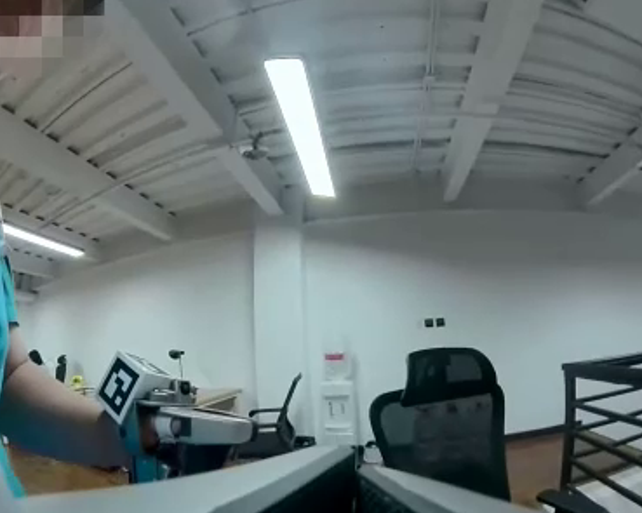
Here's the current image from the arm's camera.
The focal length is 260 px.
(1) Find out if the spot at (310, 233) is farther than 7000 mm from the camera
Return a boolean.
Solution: False
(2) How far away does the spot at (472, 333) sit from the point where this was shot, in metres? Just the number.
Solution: 2.525
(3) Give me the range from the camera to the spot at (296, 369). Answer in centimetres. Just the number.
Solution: 278.8
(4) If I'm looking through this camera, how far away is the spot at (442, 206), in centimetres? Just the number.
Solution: 300.5
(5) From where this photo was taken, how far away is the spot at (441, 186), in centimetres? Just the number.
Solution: 306.2
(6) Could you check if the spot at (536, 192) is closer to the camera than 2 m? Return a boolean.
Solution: False
